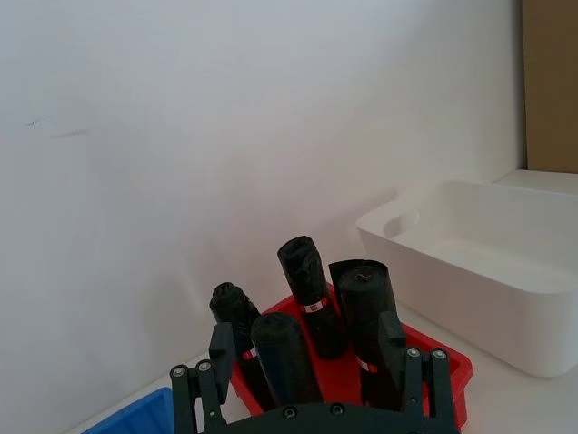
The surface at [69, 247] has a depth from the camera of 436 mm.
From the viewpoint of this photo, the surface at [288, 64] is 525 mm away.
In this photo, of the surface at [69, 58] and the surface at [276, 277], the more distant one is the surface at [276, 277].
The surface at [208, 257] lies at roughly 527 mm from the camera.
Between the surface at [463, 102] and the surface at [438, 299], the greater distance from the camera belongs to the surface at [463, 102].
